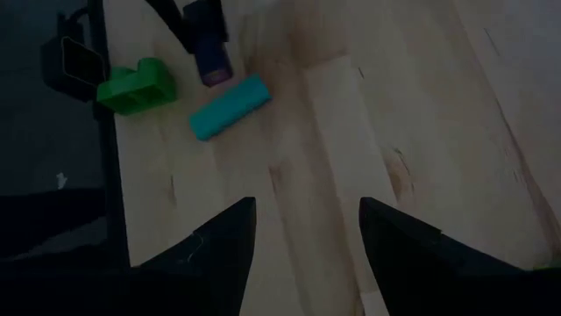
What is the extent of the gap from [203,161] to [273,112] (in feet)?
0.26

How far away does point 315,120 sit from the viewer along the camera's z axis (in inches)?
9.57

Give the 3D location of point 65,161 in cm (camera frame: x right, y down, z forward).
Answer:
(-23.1, 0.3, 29.7)

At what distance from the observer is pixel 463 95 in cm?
21.9

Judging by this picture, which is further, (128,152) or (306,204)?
(128,152)

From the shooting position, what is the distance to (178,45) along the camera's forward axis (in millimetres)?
293

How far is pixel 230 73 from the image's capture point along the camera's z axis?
0.21 meters

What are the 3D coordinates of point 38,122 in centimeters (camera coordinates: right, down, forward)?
(-27.7, -4.1, 31.8)

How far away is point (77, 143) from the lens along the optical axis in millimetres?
297

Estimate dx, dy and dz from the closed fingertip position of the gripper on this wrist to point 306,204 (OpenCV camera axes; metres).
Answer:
(0.008, 0.018, 0.123)

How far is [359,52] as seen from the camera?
0.803ft

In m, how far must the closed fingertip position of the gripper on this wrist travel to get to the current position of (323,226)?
0.12

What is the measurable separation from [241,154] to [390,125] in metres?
0.13

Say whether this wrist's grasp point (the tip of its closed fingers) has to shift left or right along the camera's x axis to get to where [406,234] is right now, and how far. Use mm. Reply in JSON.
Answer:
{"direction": "right", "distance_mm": 21}

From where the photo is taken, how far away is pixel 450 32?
229 mm

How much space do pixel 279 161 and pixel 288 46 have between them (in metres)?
0.11

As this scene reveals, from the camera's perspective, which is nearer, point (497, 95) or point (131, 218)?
point (497, 95)

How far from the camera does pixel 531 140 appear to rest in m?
0.20

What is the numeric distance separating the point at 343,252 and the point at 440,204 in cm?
8.0

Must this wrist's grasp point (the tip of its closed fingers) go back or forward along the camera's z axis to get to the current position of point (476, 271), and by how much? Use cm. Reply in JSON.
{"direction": "back", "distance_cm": 5.4}

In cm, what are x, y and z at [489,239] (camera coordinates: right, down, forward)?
(14.4, 5.6, 19.7)

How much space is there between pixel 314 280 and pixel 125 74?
250mm

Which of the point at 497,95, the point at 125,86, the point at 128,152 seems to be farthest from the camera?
the point at 128,152

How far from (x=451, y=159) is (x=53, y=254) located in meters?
0.37

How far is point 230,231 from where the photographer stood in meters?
0.07

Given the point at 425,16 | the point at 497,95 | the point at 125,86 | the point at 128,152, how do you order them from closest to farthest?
1. the point at 497,95
2. the point at 425,16
3. the point at 125,86
4. the point at 128,152
